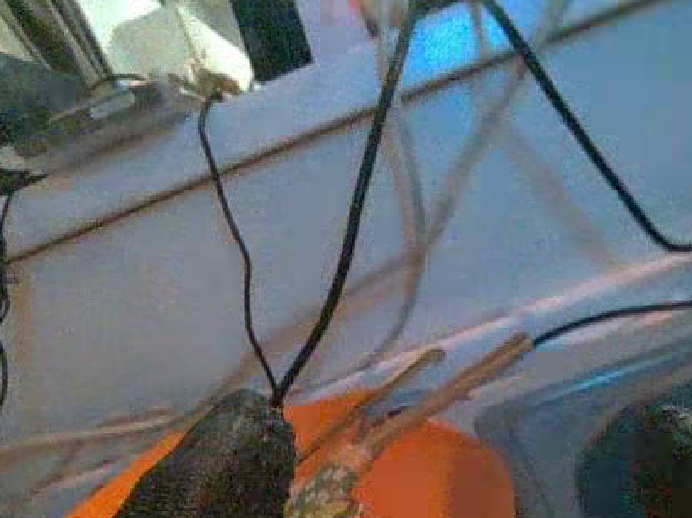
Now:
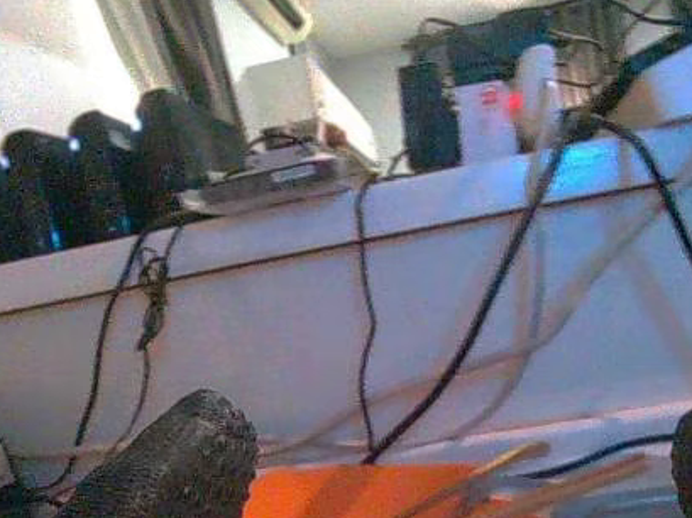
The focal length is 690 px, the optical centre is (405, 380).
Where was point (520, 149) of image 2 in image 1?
[369, 36]
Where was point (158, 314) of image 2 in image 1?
[1, 295]
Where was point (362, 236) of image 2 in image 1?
[215, 165]
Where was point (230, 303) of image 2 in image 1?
[90, 268]
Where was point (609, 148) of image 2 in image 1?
[462, 17]
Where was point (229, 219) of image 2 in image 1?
[63, 174]
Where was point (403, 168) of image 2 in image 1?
[255, 84]
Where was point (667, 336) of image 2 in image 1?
[561, 214]
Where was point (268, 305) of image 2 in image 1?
[130, 262]
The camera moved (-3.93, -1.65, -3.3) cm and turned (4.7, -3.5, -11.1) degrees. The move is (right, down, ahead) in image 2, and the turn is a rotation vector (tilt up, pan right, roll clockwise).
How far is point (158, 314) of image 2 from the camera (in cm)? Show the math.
In image 1: (1, 295)
Lens distortion: small
With the camera's turn undone = (1, 295) rotated by (-4.7, 3.5, 11.1) degrees = (77, 285)
Shift in x = 77 − 158 = -81 px
Pixels from centre = 77 − 405 = -328 px
Depth = (focal length × move right − pixels from centre × move ahead) / shift = (690 × (-3.93) − (-328) × (-3.3)) / (-81) = (-2711.7 − 1082.4) / (-81) = -3794.1 / (-81) = 46.8 cm
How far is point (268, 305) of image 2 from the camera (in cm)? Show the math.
In image 1: (130, 262)
Lens distortion: small
With the camera's turn undone = (130, 262) rotated by (-4.7, 3.5, 11.1) degrees = (202, 276)
Shift in x = 202 − 268 = -66 px
Pixels from centre = 202 − 405 = -203 px
Depth = (focal length × move right − pixels from centre × move ahead) / shift = (690 × (-3.93) − (-203) × (-3.3)) / (-66) = (-2711.7 − 669.9) / (-66) = -3381.6 / (-66) = 51.2 cm
